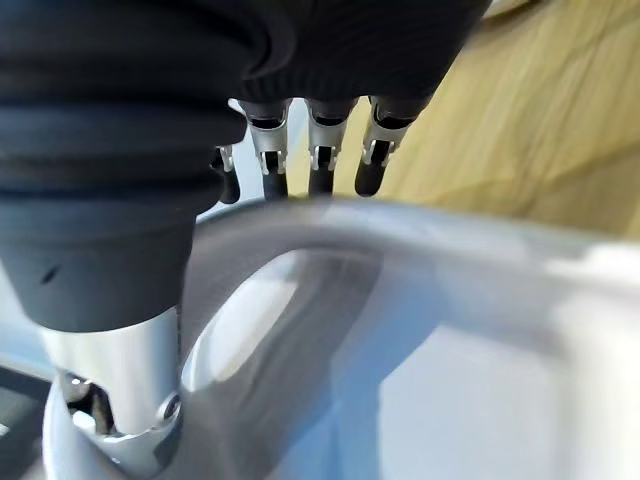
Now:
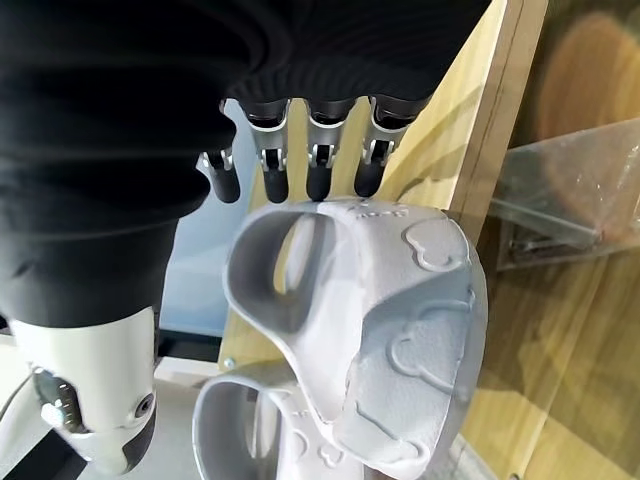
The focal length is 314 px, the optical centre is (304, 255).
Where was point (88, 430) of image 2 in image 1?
on the gripper
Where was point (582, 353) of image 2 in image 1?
out of view
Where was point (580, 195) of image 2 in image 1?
out of view
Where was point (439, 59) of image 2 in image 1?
on the gripper
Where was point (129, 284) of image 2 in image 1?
on the gripper
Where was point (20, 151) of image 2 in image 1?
on the gripper
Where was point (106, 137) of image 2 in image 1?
on the gripper
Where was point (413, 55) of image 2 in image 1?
on the gripper
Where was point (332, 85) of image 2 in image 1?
on the gripper
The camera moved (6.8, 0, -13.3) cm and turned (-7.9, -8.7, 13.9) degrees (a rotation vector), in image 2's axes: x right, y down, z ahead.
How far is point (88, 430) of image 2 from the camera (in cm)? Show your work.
In image 1: it moves with the camera, so can't triangulate
Depth by eye ≈ 7.7 cm
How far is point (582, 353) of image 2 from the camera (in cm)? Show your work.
In image 1: out of view, so can't triangulate
Depth by eye ≈ 23.0 cm
